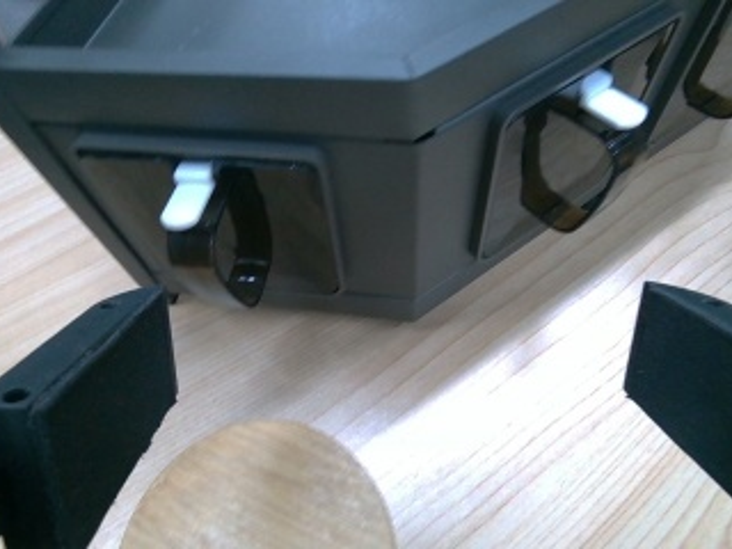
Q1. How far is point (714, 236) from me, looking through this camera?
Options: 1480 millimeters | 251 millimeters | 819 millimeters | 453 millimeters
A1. 251 millimeters

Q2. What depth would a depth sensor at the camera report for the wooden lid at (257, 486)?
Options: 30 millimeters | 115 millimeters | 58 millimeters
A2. 115 millimeters

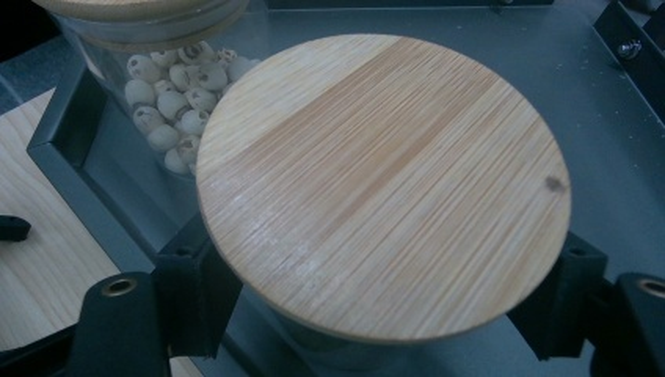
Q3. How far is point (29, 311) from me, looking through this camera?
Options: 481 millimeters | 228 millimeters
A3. 228 millimeters

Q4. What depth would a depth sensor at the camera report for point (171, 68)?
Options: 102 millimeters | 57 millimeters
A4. 102 millimeters

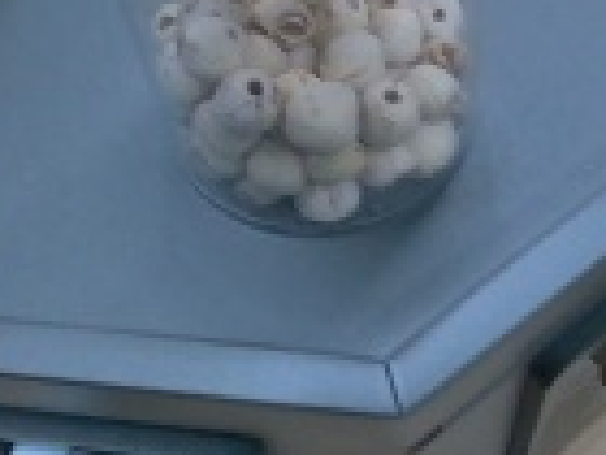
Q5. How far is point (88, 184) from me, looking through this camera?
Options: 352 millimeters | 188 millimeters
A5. 188 millimeters

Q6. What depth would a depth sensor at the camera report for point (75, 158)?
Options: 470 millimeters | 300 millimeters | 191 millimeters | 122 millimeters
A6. 191 millimeters

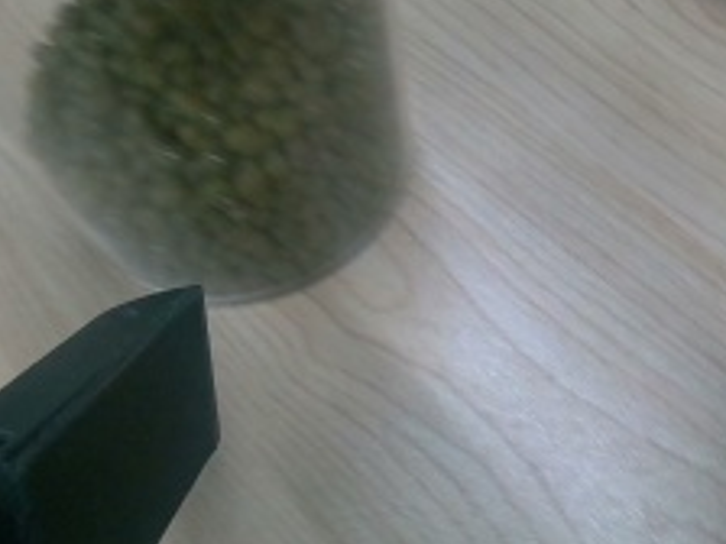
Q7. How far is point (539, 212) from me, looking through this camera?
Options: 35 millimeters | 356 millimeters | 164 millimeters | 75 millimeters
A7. 164 millimeters

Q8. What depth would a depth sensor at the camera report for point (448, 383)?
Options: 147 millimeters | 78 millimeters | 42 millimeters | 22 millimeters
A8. 147 millimeters

